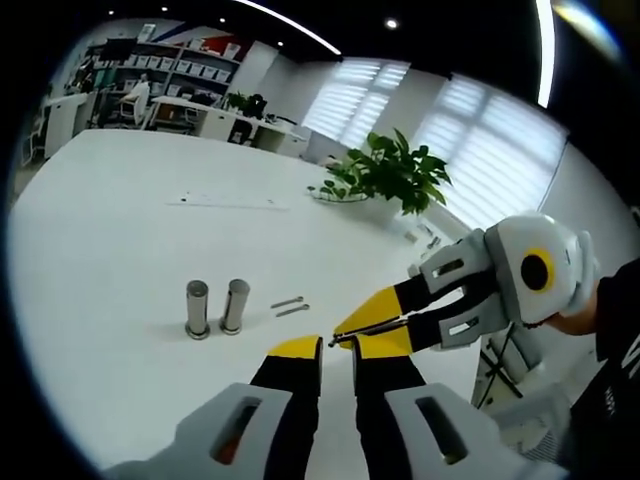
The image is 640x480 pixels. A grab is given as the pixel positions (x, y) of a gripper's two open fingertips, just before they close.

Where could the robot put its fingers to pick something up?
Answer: [[183, 296], [210, 324]]

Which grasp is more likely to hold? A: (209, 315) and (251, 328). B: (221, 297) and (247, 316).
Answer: B

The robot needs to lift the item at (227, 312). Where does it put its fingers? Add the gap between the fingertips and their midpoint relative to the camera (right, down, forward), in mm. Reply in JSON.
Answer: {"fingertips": [[214, 301], [253, 314]], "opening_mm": 41, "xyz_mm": [-95, 63, 181]}

